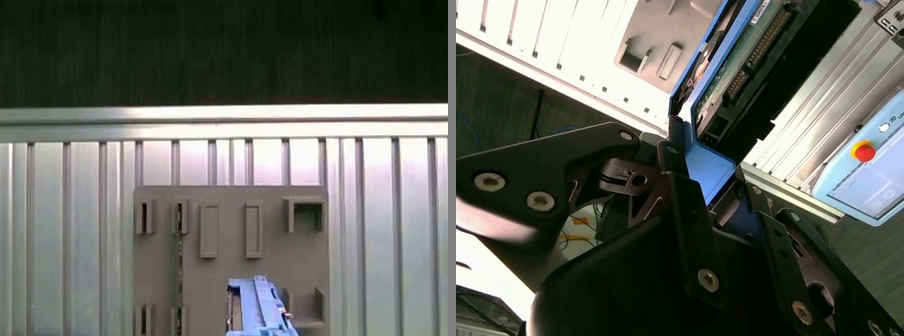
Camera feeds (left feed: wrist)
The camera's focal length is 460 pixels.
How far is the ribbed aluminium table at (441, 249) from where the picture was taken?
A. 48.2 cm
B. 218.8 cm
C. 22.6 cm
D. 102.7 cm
A
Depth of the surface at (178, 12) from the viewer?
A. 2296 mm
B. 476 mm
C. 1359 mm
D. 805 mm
C
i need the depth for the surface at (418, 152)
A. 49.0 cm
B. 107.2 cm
A
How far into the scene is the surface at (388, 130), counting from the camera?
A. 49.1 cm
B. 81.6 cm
A
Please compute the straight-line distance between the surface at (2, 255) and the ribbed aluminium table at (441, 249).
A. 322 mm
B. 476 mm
B
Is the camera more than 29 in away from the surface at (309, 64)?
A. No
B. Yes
B
